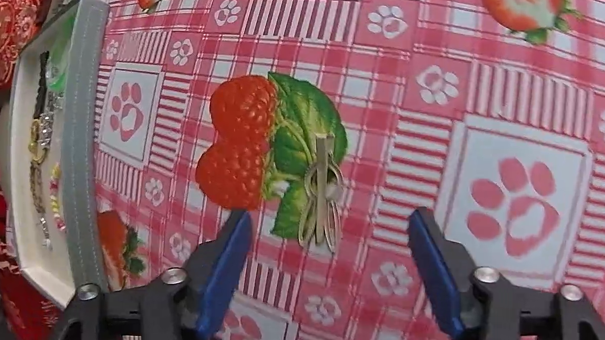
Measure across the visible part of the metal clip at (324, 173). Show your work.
Physical size ≈ 5.5 cm
Edge pixels: (317, 244), (329, 134)
Apparent size = √((329 − 317)² + (244 − 134)²) = 111 px
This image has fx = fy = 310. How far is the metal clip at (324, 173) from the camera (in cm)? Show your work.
Distance = focal length × physical size ÷ apparent size = 310 × 5.5 ÷ 111 = 15.4 cm
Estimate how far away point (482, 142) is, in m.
0.131
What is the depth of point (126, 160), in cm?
19.8
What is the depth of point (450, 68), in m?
0.137
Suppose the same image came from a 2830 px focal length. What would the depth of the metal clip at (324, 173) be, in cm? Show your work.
Distance = focal length × physical size ÷ apparent size = 2830 × 5.5 ÷ 111 = 140.2 cm
